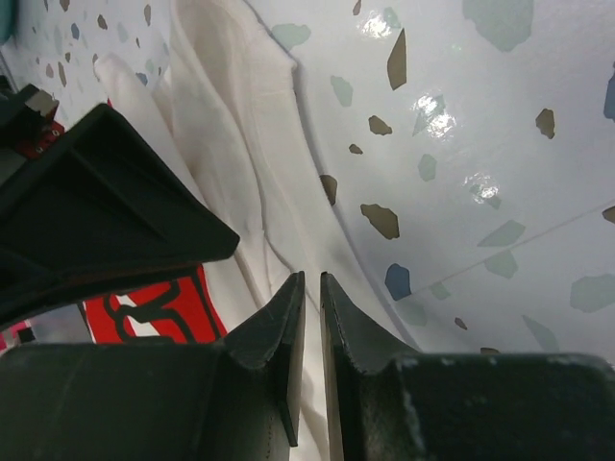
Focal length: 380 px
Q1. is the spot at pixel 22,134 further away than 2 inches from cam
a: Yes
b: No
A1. a

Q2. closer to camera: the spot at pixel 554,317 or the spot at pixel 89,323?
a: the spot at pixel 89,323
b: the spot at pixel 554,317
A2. b

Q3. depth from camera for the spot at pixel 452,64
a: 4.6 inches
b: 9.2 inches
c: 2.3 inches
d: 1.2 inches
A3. a

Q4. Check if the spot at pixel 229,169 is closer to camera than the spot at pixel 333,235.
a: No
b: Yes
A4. a

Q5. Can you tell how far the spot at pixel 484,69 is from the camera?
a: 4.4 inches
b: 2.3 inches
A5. a

